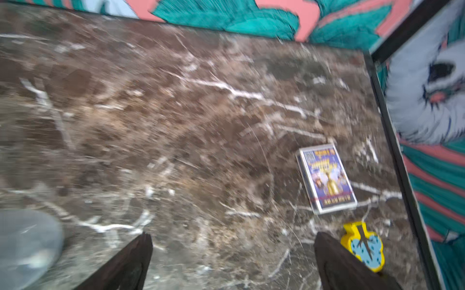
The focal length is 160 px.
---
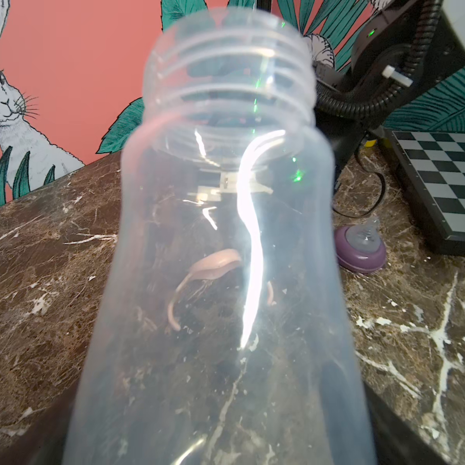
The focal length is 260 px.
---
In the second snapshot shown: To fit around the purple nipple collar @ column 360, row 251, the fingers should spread 5.9 cm.
